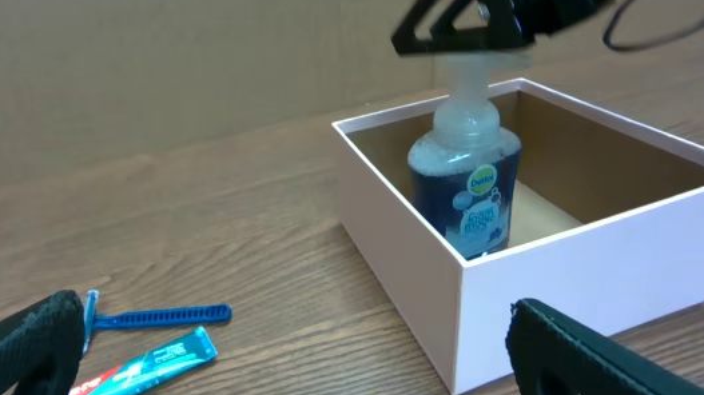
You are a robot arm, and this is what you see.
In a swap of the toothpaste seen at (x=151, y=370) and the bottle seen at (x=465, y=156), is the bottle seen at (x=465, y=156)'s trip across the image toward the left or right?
Left

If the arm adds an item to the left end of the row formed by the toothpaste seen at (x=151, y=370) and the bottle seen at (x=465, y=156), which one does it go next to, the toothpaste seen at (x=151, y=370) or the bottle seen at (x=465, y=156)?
The toothpaste

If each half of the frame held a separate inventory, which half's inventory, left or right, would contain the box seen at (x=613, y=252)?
Right

